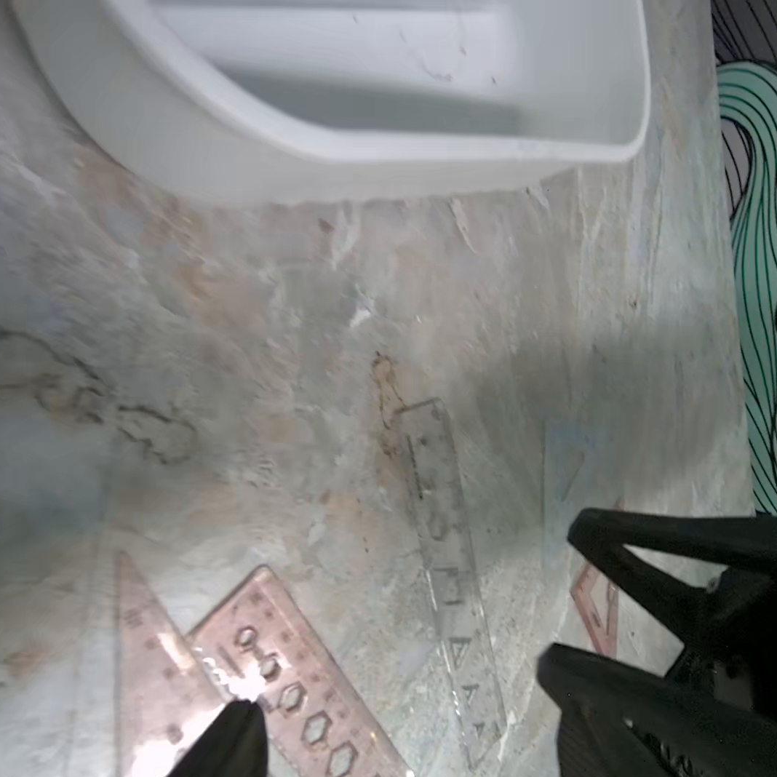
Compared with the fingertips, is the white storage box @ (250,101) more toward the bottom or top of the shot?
top
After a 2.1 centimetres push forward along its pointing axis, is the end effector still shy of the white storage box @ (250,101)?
yes
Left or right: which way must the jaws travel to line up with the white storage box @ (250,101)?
left
